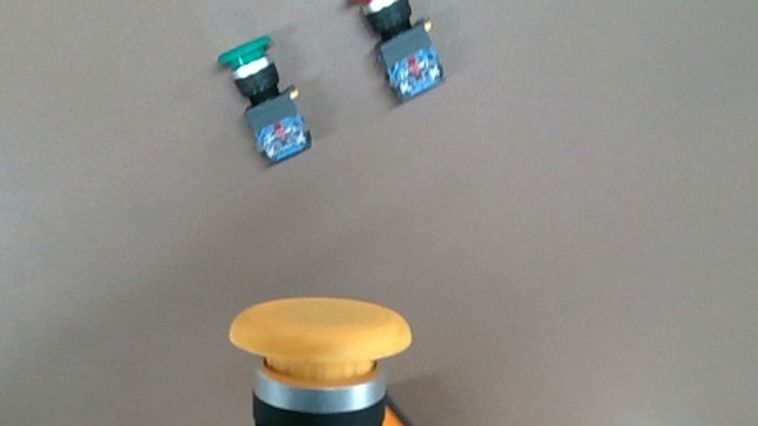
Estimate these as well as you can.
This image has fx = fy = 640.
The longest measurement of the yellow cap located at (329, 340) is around 0.04 meters.
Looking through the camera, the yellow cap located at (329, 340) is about 0.14 meters away.
